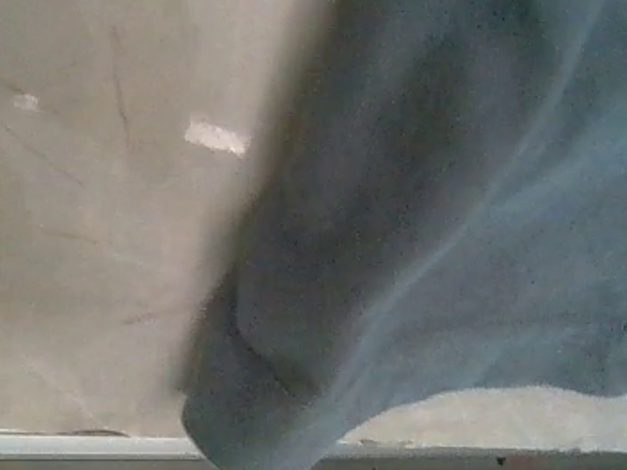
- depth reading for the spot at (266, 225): 11 cm.
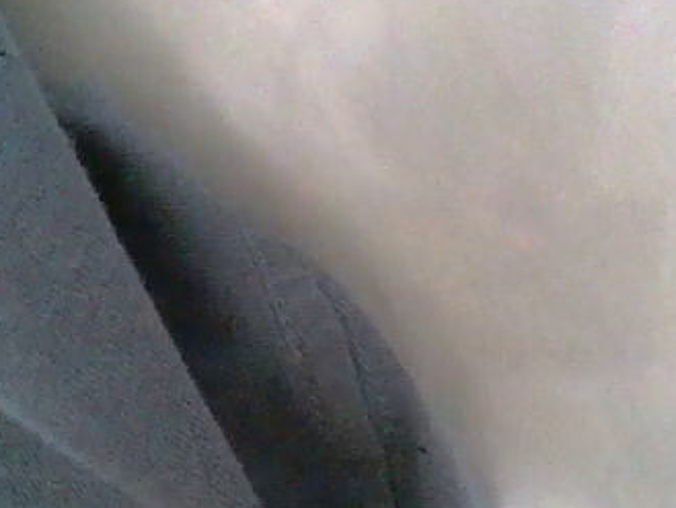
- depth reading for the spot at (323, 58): 11 cm.
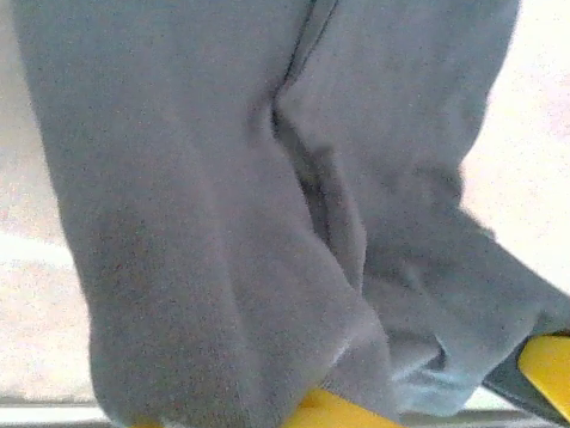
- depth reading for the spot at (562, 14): 29 cm.
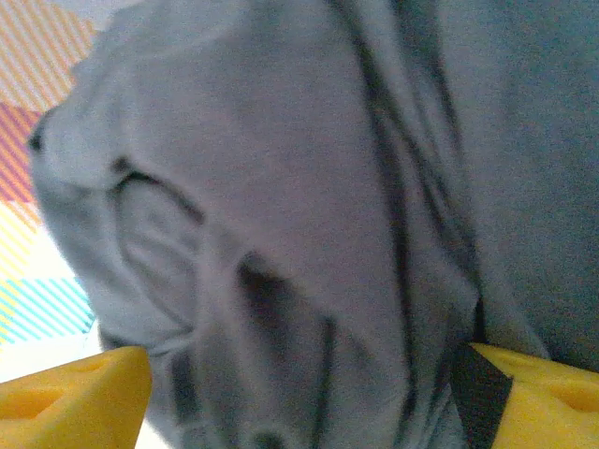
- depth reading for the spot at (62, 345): 45 cm.
